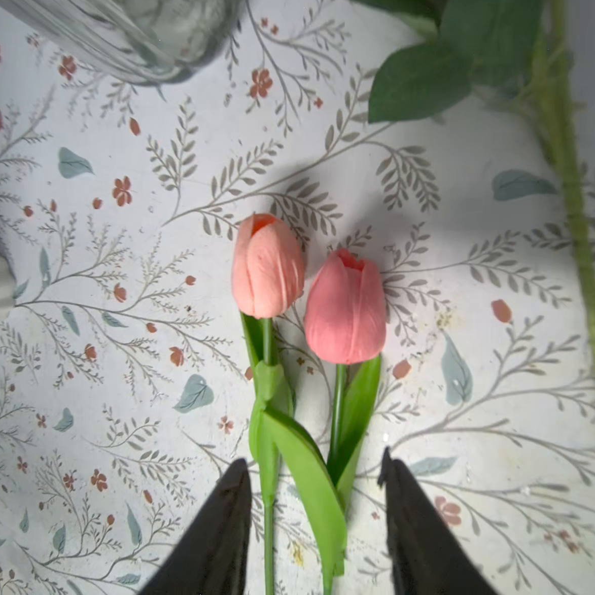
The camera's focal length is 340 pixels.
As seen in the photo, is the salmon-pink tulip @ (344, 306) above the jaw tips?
yes
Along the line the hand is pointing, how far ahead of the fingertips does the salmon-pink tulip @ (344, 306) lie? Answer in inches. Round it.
2 in
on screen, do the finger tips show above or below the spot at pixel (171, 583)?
above
